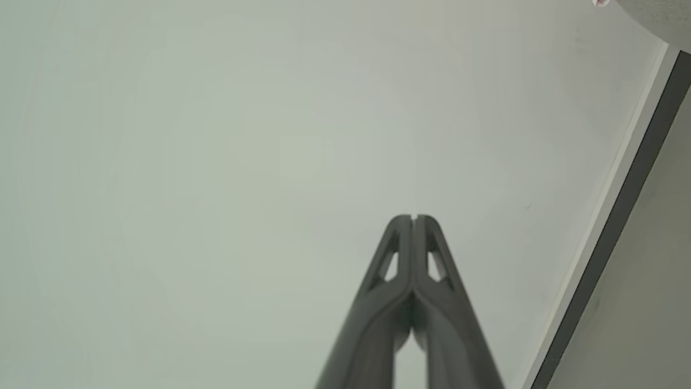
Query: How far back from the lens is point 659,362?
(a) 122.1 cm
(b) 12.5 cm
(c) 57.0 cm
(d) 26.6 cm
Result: c
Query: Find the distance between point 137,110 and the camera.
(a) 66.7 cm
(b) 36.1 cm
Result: a
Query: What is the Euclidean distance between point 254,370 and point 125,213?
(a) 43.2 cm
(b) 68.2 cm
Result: a
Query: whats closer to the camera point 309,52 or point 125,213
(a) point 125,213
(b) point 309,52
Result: b
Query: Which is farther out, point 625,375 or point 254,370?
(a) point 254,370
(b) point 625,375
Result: a
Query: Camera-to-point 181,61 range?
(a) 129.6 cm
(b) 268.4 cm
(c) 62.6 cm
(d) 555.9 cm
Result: c
